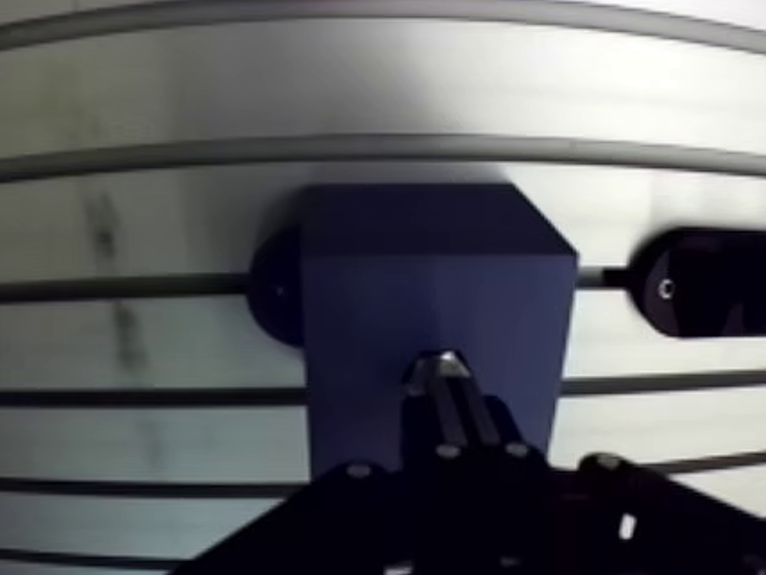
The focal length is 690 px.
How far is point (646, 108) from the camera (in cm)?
22.1
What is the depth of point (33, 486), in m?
0.307
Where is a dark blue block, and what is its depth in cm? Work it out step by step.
Location: (435, 264)
Endpoints: (305, 332), (569, 312)
Size in the image = sqrt((569 - 305)^2 + (332 - 312)^2) = 265 px
Physical size ≈ 7.3 cm
Distance from the camera = focal length * physical size / size in the image = 690 * 7.3 / 265 = 19.0 cm
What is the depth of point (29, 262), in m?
0.248
